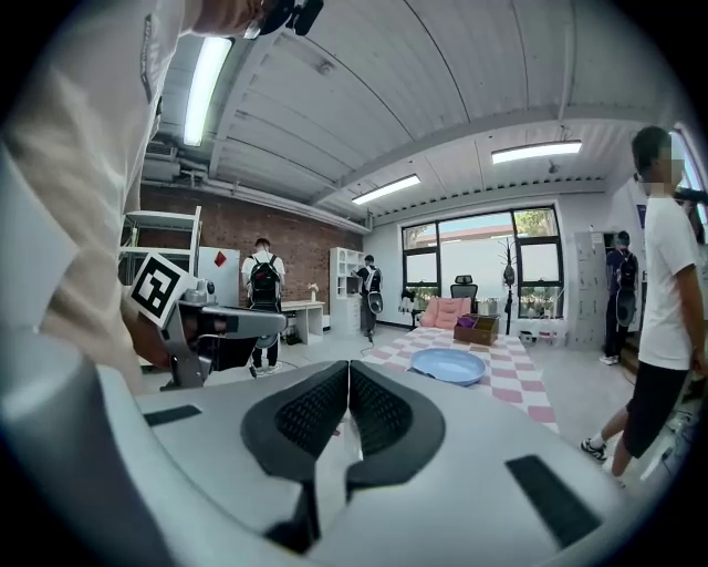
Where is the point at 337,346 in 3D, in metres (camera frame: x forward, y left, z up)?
(2.774, 0.253, -1.151)

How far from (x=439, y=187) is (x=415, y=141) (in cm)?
135.8

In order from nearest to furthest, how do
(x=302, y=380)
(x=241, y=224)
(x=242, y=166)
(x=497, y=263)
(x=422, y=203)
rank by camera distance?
(x=302, y=380) → (x=242, y=166) → (x=241, y=224) → (x=497, y=263) → (x=422, y=203)

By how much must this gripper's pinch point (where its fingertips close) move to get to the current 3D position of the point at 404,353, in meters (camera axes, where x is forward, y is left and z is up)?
(0.540, -0.223, -0.256)

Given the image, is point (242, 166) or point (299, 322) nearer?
point (242, 166)

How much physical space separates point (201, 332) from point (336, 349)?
271.2 centimetres

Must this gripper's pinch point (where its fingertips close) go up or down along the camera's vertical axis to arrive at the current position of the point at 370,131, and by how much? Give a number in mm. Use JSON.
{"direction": "up", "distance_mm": 1873}

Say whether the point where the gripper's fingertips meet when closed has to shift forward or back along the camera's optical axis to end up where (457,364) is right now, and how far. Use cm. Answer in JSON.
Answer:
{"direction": "forward", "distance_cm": 38.9}

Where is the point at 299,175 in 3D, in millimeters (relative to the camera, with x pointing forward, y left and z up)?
(2489, 900, 1760)

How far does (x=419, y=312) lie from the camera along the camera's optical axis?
3714mm

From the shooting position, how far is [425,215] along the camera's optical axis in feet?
11.859

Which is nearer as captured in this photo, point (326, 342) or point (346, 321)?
point (326, 342)

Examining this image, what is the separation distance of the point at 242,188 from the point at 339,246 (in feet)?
8.153

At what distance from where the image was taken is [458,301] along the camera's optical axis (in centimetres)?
230.7

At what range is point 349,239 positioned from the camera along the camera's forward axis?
4393mm

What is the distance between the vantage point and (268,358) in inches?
67.79

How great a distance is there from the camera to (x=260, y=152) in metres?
1.765

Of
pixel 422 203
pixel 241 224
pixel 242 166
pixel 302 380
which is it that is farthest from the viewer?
pixel 422 203

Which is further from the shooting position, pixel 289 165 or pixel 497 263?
pixel 497 263

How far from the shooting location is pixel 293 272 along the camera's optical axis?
3.241 meters

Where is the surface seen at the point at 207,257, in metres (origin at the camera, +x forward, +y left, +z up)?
(1.665, 1.782, 0.273)

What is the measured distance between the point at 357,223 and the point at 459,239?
2.660m

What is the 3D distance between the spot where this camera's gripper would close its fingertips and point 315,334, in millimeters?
3150

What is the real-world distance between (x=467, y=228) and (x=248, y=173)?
443.0cm

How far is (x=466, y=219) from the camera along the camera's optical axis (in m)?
3.223

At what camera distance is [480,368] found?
41.3cm

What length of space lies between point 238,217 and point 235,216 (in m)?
0.061
